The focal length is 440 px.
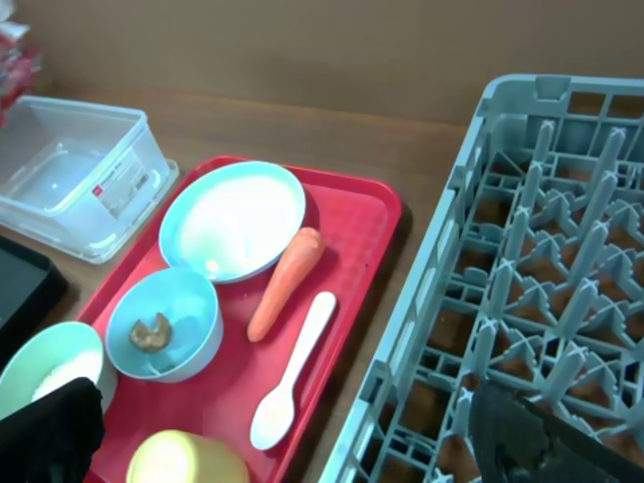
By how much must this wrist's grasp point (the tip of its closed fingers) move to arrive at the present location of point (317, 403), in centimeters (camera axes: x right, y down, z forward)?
(0.4, 10.4, 27.9)

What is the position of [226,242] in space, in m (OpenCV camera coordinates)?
(-0.116, 0.001, 0.514)

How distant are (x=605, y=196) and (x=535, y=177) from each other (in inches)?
2.09

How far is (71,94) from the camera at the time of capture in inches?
33.83

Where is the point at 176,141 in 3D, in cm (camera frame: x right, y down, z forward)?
(-23.1, -15.8, 66.9)

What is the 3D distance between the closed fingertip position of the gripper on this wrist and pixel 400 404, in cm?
28.5

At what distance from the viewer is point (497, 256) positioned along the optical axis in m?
0.418

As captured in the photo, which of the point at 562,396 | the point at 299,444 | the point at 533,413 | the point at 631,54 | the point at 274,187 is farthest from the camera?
the point at 274,187

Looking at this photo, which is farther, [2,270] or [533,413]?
[2,270]

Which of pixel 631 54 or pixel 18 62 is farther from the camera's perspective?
pixel 631 54

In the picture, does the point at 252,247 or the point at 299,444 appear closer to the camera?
the point at 299,444

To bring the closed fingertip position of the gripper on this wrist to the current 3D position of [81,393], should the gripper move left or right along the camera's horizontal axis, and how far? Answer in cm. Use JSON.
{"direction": "left", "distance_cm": 3.9}

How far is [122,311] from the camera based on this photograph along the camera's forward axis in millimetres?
435

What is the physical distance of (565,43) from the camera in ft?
1.426

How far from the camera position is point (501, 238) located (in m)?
0.422

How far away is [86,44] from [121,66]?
0.249 feet

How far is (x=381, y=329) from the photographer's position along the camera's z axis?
41.5 centimetres

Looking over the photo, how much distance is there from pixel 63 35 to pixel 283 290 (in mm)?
704

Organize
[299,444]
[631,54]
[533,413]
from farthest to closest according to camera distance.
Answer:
[631,54]
[299,444]
[533,413]

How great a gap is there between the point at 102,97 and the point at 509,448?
3.035ft

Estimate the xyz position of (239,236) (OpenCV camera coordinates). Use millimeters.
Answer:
(-100, -6, 515)

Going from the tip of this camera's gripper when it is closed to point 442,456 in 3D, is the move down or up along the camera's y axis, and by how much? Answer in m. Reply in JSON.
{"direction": "down", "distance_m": 0.129}

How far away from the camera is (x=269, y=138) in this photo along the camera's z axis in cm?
62.5

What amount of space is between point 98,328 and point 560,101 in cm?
54.2

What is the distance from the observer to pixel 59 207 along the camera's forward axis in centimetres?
46.7

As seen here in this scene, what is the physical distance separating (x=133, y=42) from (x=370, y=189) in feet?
1.632

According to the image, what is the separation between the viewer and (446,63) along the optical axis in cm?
50.0
